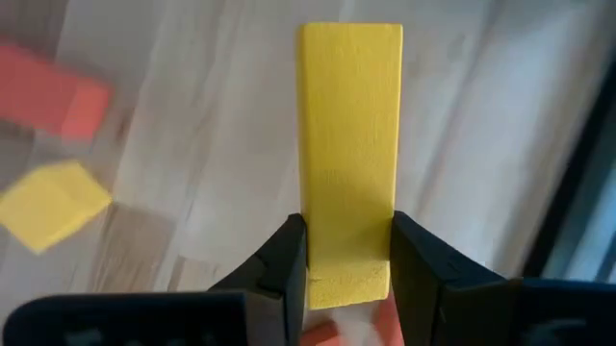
Can you tell whether the long yellow bar near [348, 153] is broader than 60 mm? (Y/N)
N

From this vantage point, how far off is the yellow cube near [50, 204] in millimeters?
146 mm

From end to end, how long is the long yellow bar near [348, 153] in millimeters?
87 mm

